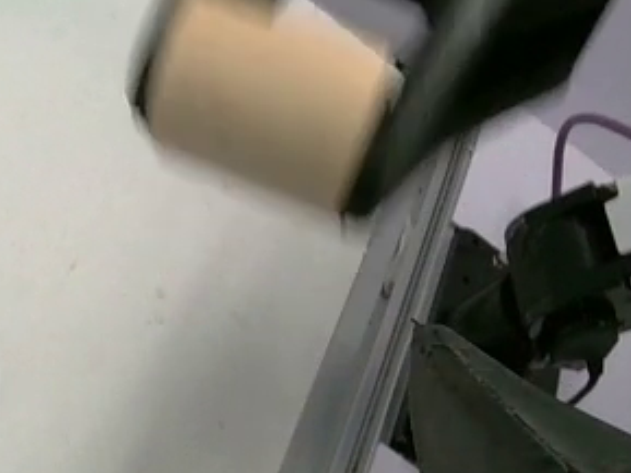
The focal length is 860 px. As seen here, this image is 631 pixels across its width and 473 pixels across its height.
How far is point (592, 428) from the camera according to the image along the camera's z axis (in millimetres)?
99

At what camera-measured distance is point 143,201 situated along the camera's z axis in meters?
0.51

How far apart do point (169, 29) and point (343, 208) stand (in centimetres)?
3.4

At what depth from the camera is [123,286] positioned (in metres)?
0.47

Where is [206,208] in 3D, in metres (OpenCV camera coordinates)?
(-0.069, -0.018, 0.533)

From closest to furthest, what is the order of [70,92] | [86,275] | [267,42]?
[267,42]
[86,275]
[70,92]

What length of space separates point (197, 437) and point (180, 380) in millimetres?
32

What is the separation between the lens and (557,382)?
622 mm

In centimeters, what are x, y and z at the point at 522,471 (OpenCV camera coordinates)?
(2.2, 2.5, 9.4)

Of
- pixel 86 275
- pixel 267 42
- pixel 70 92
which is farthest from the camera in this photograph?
pixel 70 92

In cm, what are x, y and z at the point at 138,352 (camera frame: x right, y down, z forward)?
(-9.6, 6.2, 45.5)

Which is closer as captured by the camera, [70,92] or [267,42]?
[267,42]

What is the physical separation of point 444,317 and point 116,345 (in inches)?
9.07

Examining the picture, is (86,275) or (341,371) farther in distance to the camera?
(341,371)

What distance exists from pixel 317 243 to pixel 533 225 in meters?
0.14

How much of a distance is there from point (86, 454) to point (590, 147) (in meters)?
0.57

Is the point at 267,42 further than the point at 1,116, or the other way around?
the point at 1,116

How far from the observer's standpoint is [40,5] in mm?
541

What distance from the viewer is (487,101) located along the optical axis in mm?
154

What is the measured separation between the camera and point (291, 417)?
0.49 metres

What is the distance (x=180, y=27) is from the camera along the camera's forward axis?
113 mm

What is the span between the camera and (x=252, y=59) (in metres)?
0.11

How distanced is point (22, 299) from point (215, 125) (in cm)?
35.1
